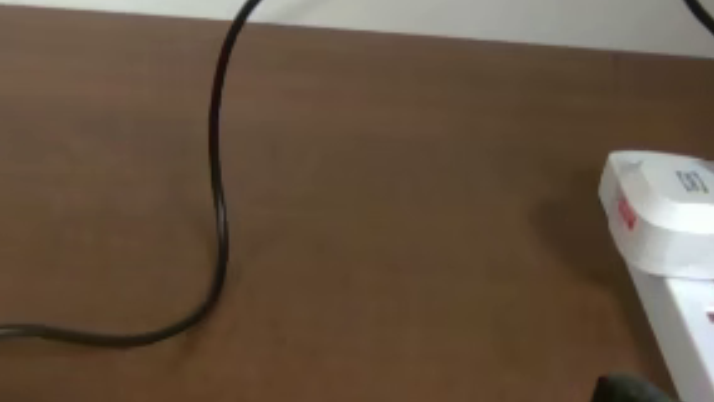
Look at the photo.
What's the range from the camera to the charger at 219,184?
42.5 cm
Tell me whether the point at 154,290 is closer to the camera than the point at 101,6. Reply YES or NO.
YES
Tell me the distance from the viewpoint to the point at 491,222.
43.7 cm
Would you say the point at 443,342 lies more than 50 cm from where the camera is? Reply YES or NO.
NO
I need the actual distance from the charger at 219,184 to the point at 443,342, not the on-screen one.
14.0 cm
